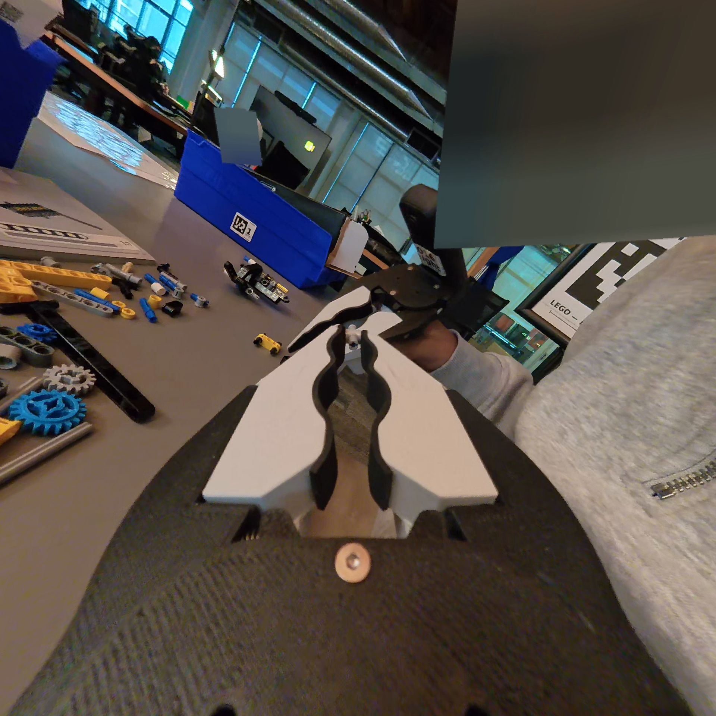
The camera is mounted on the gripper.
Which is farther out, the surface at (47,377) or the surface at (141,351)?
The surface at (141,351).
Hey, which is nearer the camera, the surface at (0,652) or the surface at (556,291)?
The surface at (0,652).
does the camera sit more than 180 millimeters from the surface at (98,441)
No.
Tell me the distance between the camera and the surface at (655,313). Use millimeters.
Approx. 216 millimeters.
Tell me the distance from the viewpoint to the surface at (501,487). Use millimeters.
Approx. 66 millimeters.
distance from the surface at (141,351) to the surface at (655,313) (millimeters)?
Approx. 349 millimeters.
